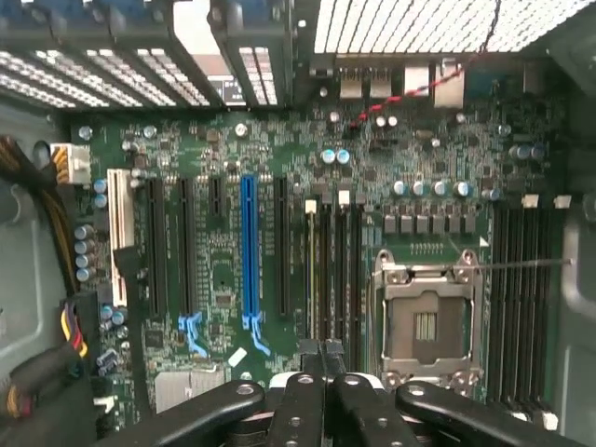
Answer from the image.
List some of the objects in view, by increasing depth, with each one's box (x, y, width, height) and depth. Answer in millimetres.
- white expansion slot: [107, 169, 27, 137]; 225 mm
- cylindrical capacitor: [320, 149, 16, 16]; 229 mm
- cylindrical capacitor: [393, 181, 13, 15]; 230 mm
- cylindrical capacitor: [93, 179, 14, 15]; 230 mm
- cylindrical capacitor: [508, 144, 23, 17]; 230 mm
- cylindrical capacitor: [94, 194, 14, 15]; 231 mm
- cylindrical capacitor: [412, 181, 12, 15]; 231 mm
- cylindrical capacitor: [454, 182, 16, 15]; 231 mm
- cylindrical capacitor: [433, 181, 14, 15]; 231 mm
- black memory slot: [178, 179, 18, 137]; 232 mm
- cylindrical capacitor: [74, 224, 21, 16]; 233 mm
- cylindrical capacitor: [74, 240, 22, 14]; 233 mm
- black memory slot: [146, 179, 22, 139]; 234 mm
- cylindrical capacitor: [75, 254, 21, 14]; 234 mm
- black memory slot: [317, 205, 15, 135]; 234 mm
- cylindrical capacitor: [75, 267, 21, 15]; 235 mm
- black memory slot: [274, 177, 17, 140]; 237 mm
- cylindrical capacitor: [112, 307, 16, 19]; 237 mm
- black memory slot: [348, 205, 14, 167]; 238 mm
- black memory slot: [333, 207, 15, 141]; 242 mm

